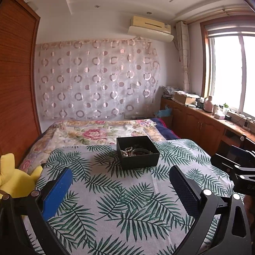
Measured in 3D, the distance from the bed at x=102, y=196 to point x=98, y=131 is 3 ft.
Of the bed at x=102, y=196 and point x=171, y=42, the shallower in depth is the bed at x=102, y=196.
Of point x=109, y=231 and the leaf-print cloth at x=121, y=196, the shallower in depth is point x=109, y=231.
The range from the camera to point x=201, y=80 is 6 ft.
